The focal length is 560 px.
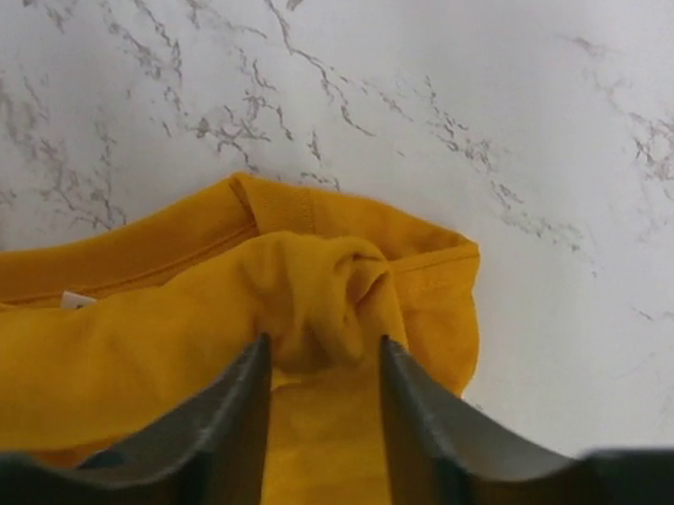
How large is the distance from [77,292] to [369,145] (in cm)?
11.3

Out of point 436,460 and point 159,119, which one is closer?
point 436,460

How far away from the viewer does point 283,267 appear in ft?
0.473

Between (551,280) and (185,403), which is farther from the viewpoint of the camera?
(551,280)

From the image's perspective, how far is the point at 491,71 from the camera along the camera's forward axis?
0.203m

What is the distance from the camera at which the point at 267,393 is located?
5.16 inches

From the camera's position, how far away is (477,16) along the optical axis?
202 millimetres

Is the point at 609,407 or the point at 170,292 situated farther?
the point at 609,407

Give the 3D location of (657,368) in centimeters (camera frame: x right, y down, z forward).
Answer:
(12.0, 4.3, 20.5)

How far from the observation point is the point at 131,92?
19.6 centimetres

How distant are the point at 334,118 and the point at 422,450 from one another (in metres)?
0.142

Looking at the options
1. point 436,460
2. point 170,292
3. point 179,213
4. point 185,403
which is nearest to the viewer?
point 436,460

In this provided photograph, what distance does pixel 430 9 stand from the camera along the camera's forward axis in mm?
202

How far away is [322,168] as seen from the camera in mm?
199

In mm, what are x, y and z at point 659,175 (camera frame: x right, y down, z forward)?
(119, -28, 206)

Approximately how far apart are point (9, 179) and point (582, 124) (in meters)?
0.207

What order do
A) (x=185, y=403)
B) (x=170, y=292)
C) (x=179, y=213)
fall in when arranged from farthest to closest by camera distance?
1. (x=179, y=213)
2. (x=170, y=292)
3. (x=185, y=403)

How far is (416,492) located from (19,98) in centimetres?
18.9

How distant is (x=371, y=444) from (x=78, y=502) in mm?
134

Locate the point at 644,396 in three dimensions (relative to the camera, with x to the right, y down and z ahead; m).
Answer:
(0.115, 0.054, 0.205)

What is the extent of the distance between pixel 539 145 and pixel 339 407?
120mm

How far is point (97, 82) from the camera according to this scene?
19.6cm

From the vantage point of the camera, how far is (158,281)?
0.612ft
